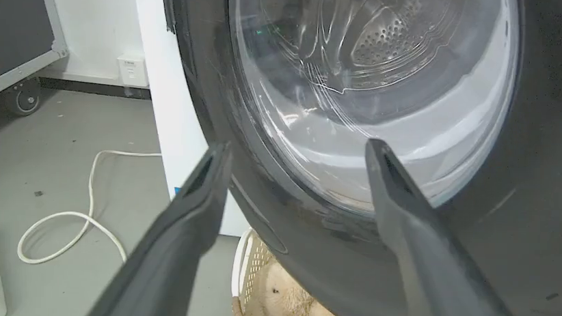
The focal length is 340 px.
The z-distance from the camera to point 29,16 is 97.8 cm.
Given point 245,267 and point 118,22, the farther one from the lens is point 118,22.
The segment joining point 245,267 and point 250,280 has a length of 2.7 cm.
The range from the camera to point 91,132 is 103.8 cm.
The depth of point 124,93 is 121.2 cm.
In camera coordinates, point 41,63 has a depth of 106.0 cm.
